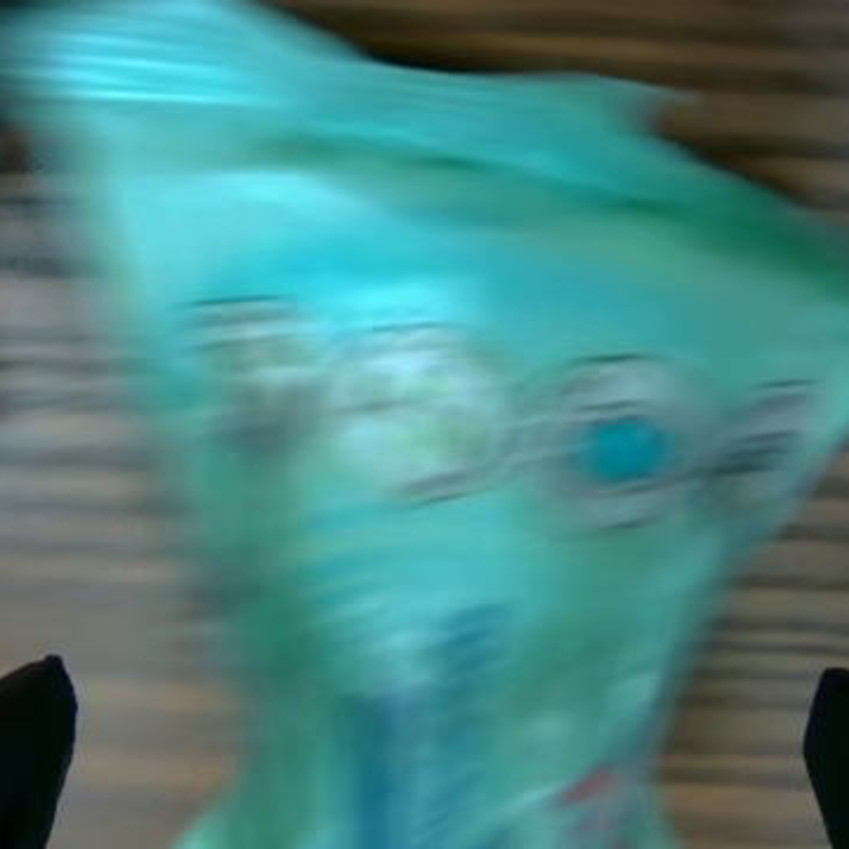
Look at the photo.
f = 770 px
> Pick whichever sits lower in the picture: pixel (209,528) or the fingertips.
The fingertips
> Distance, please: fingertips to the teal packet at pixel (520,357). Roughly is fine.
About 5 cm
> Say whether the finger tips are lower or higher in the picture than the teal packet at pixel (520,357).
Lower
